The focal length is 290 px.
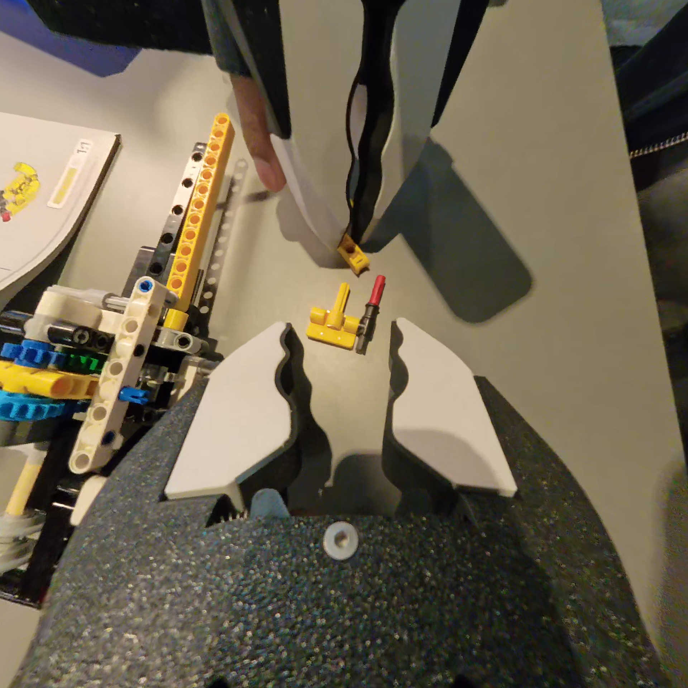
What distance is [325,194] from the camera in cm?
11.3

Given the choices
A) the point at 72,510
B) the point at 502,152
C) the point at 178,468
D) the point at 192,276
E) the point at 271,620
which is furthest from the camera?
the point at 502,152

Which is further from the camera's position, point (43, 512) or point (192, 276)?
point (192, 276)

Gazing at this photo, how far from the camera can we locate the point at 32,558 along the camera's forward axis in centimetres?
9.0

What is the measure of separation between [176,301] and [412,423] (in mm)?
109

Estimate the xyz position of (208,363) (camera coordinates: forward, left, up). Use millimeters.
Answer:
(137, 64, -9)

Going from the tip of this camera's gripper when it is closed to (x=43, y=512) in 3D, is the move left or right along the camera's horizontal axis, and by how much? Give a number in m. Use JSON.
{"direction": "left", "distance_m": 0.099}

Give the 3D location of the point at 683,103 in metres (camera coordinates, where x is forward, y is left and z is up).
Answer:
(0.142, -0.168, 0.119)

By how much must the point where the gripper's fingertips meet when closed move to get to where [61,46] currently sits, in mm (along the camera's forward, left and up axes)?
(42, 181, 183)

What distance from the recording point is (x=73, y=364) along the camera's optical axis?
0.10 metres

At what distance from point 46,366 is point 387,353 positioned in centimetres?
12.7

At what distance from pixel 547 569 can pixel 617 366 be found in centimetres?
13.6

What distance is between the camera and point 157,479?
0.207ft

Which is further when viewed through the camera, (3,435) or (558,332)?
(558,332)

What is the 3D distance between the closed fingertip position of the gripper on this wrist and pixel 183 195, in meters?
0.10

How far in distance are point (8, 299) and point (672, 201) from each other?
1.075ft

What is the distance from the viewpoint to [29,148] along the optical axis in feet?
0.55

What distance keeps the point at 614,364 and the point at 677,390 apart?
36 millimetres

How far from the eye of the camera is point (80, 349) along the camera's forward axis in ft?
0.33

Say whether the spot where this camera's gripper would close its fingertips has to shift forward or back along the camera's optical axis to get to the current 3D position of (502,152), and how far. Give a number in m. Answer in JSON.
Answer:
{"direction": "forward", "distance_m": 0.021}

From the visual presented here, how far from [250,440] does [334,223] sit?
9.5 cm

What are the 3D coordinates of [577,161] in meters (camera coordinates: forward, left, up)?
(0.163, -0.132, 0.103)

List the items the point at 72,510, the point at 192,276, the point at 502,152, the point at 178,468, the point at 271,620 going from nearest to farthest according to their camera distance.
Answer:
the point at 271,620
the point at 178,468
the point at 72,510
the point at 192,276
the point at 502,152

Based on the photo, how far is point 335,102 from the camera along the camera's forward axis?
95mm

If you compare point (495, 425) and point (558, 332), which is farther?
point (558, 332)

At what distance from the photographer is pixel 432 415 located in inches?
3.09

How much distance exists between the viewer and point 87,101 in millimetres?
177
